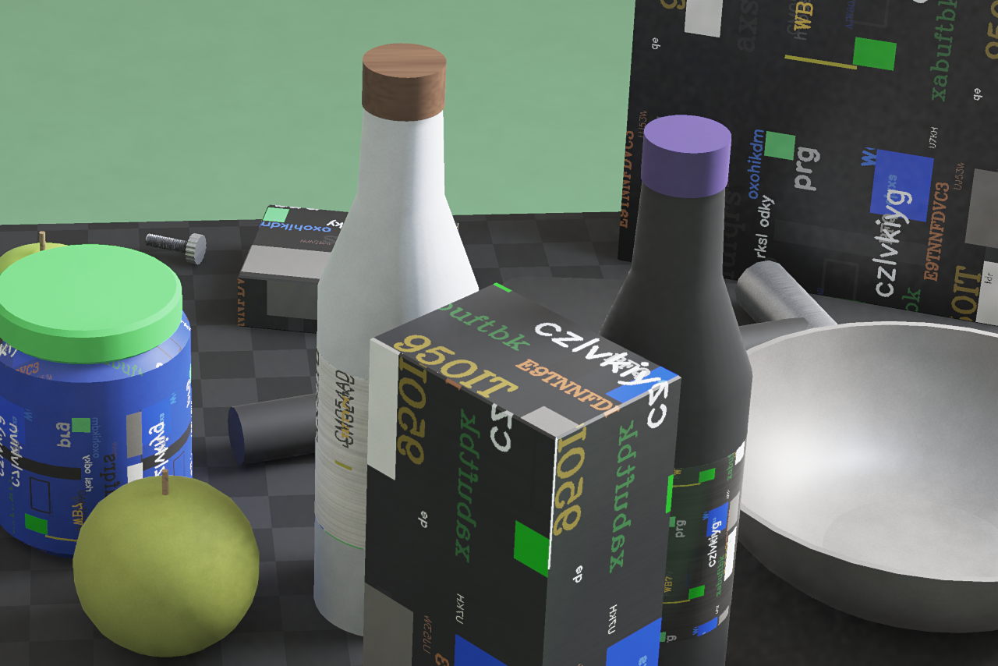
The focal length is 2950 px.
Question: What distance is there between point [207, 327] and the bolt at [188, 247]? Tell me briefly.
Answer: Just about 0.06m.

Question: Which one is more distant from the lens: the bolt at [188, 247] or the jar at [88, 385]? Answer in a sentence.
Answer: The bolt is deeper.

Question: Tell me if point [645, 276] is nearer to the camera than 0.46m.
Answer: no

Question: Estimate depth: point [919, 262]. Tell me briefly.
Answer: Somewhere near 1.37m.

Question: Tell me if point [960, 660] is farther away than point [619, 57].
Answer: no

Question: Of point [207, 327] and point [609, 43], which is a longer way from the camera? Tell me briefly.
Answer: Probably point [609, 43].

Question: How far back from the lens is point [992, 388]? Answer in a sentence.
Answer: The camera is 1.26m from point [992, 388].

